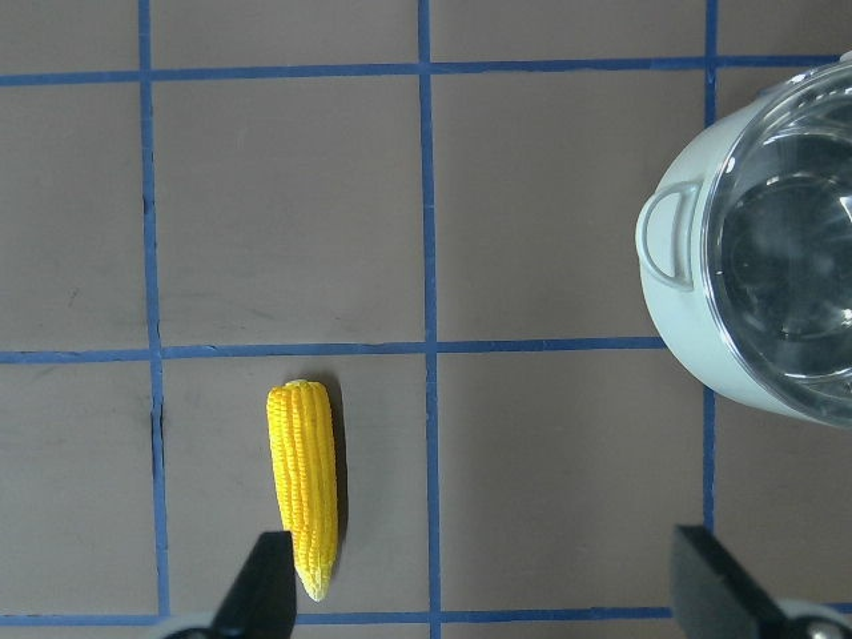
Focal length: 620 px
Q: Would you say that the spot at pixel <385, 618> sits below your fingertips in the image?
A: yes
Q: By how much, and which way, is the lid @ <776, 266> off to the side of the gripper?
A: 26.7 centimetres to the right
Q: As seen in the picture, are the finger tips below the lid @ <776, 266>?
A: yes
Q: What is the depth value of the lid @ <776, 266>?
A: 49.5 centimetres
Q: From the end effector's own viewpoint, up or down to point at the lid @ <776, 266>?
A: up
